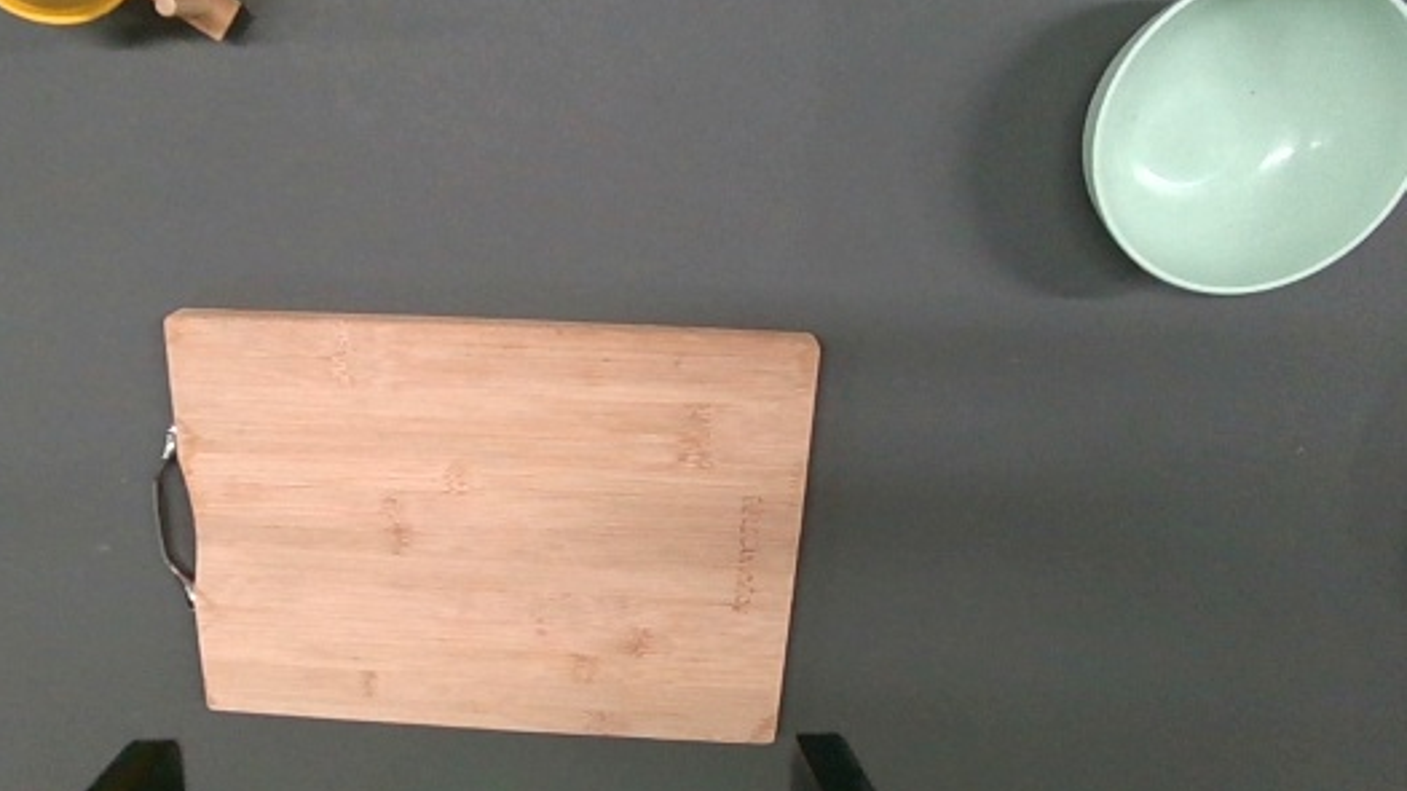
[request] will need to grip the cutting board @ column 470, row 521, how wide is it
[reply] Approximately 324 mm.
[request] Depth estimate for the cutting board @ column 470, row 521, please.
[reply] The camera is 556 mm from the cutting board @ column 470, row 521.
